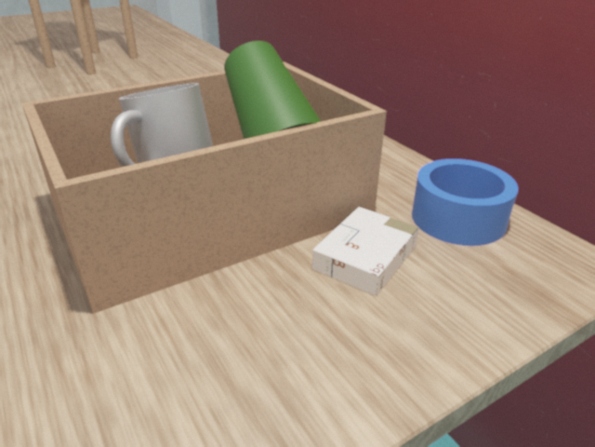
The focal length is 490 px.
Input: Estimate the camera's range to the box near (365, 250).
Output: 445 millimeters
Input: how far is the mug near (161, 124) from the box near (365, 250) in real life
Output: 213 millimeters
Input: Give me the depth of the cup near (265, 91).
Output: 449 millimeters
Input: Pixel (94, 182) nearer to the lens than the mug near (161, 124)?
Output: Yep
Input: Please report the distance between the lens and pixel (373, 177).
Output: 508 millimeters
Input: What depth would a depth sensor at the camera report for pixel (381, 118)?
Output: 474 millimeters
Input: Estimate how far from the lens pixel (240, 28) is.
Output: 1655 millimeters
